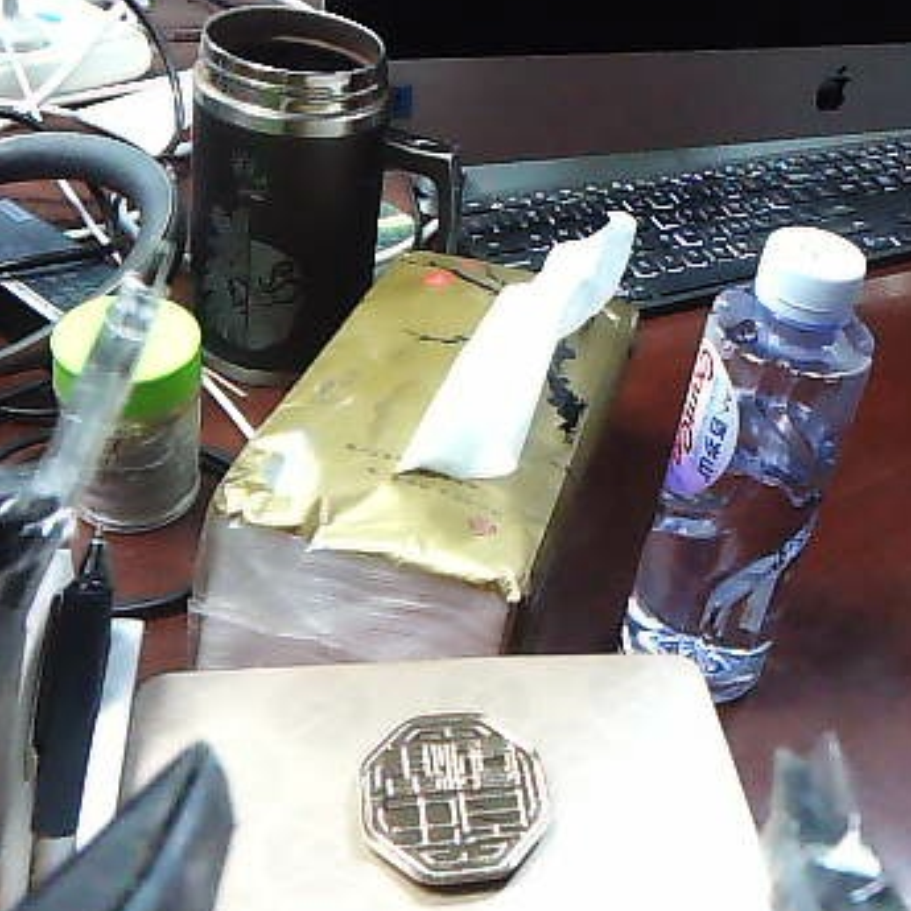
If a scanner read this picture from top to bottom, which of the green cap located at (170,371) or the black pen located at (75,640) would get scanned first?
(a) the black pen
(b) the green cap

b

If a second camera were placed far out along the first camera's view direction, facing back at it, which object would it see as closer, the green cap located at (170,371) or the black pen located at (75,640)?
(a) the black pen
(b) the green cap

b

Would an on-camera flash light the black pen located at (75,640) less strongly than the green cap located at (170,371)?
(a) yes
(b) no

b

